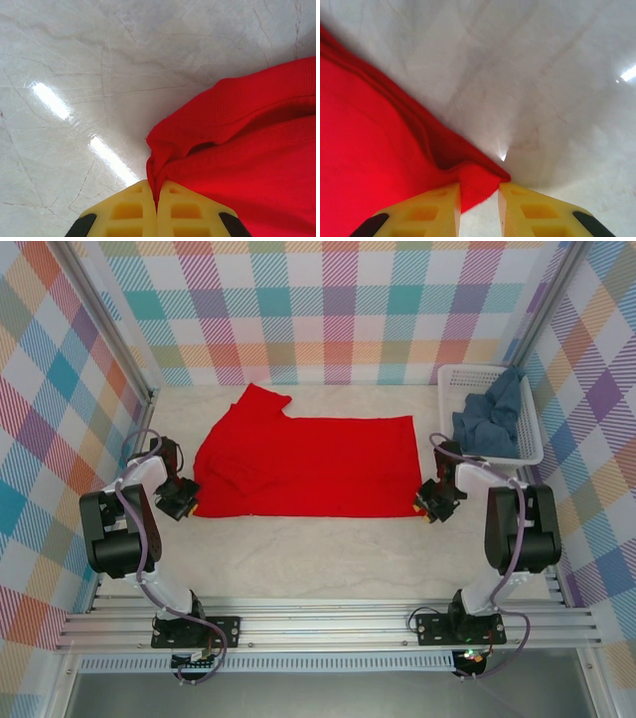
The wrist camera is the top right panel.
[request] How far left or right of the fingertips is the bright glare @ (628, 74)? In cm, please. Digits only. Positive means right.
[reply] 4.4
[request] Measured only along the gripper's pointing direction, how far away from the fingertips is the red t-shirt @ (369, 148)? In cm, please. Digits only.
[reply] 0.7
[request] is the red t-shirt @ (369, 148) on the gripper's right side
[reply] no
